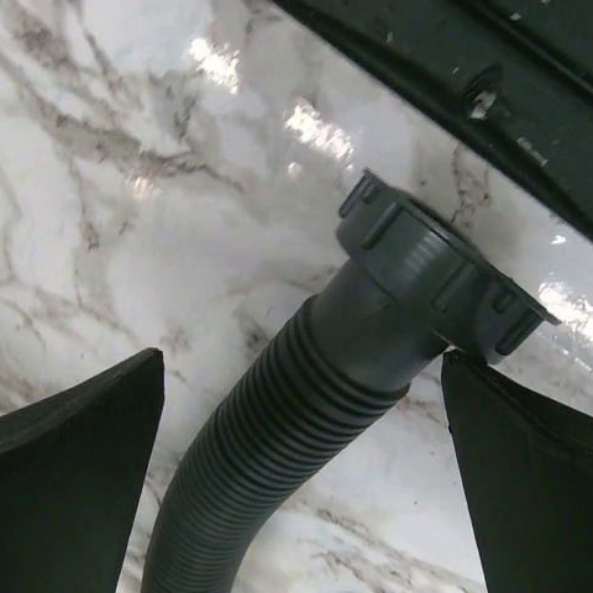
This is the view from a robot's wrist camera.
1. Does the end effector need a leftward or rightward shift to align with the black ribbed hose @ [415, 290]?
Right.
